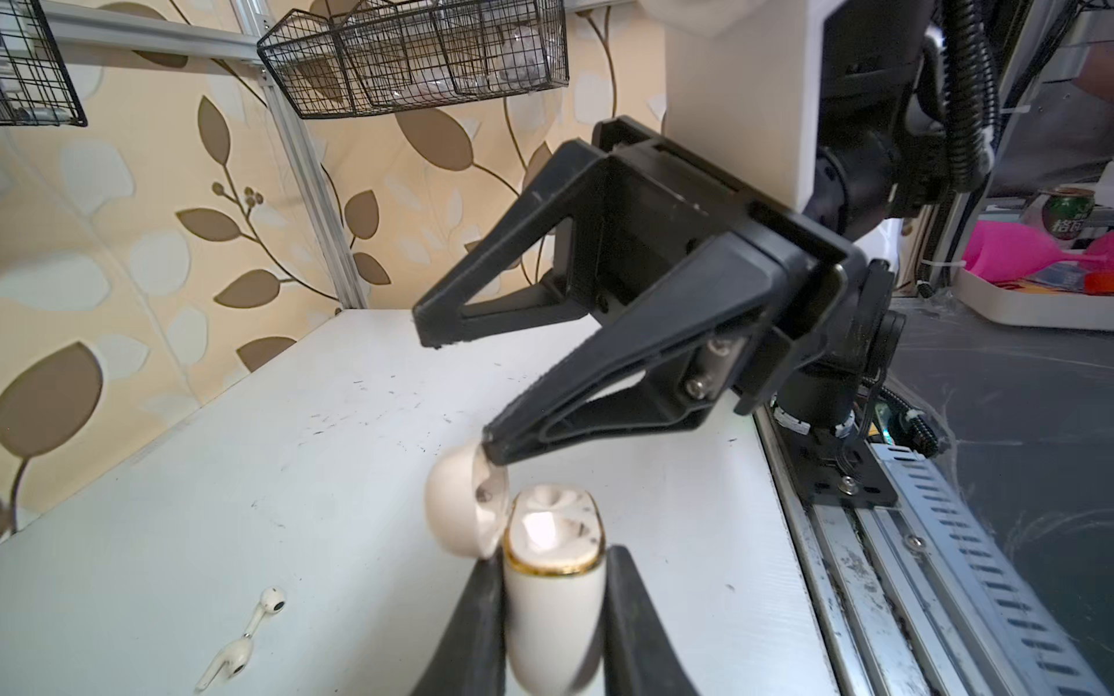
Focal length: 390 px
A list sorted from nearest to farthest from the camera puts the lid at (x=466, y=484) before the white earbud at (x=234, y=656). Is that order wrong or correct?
correct

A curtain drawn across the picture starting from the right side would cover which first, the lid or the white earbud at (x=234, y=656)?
the lid

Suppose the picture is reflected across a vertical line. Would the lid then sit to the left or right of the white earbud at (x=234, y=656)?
left

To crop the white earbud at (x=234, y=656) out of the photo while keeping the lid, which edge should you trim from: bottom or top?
bottom

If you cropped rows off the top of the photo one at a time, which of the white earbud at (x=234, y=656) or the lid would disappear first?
the lid

